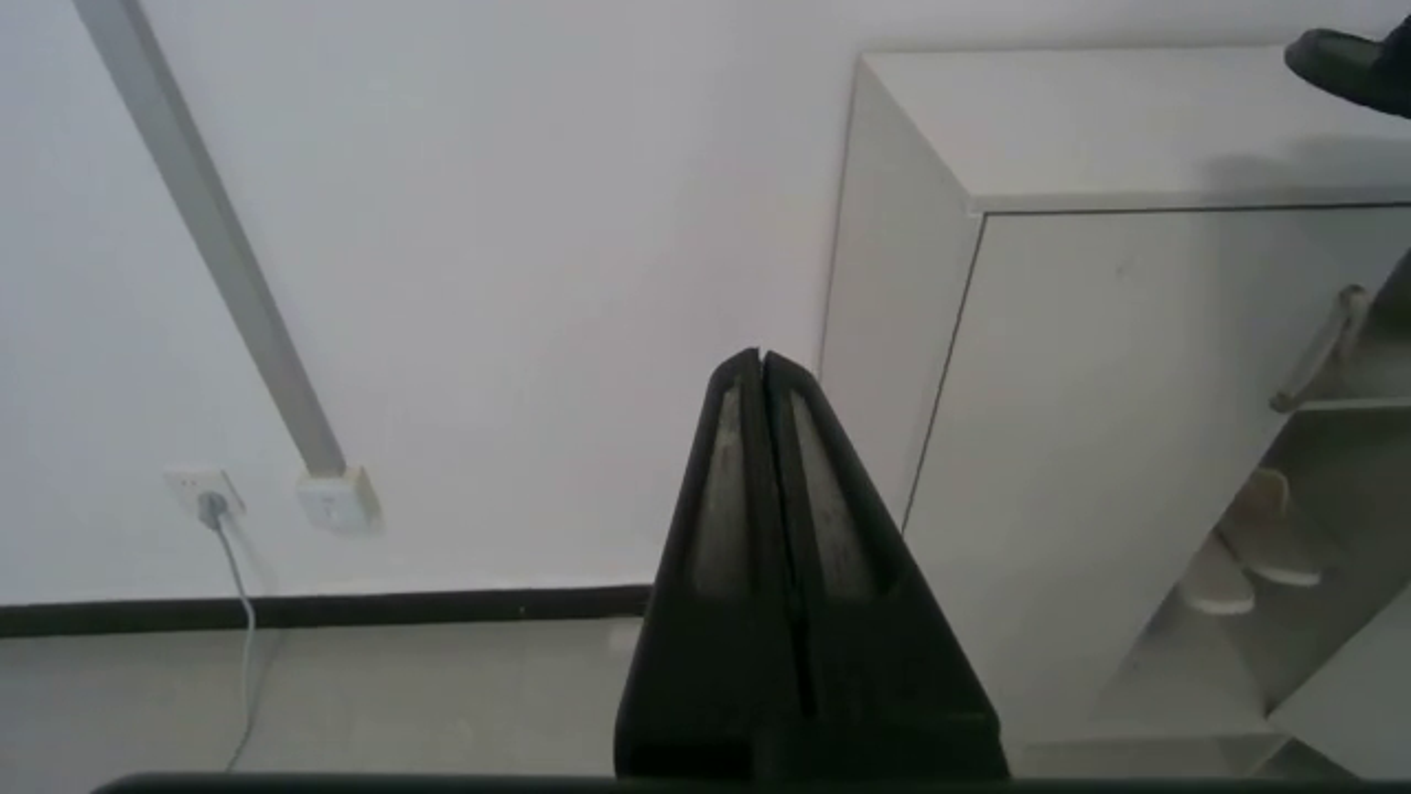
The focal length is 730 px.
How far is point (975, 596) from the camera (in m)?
0.529
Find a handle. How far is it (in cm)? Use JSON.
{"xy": [1326, 360], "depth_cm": 39.6}
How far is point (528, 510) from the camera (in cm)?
81.4
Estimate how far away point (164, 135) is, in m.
0.530
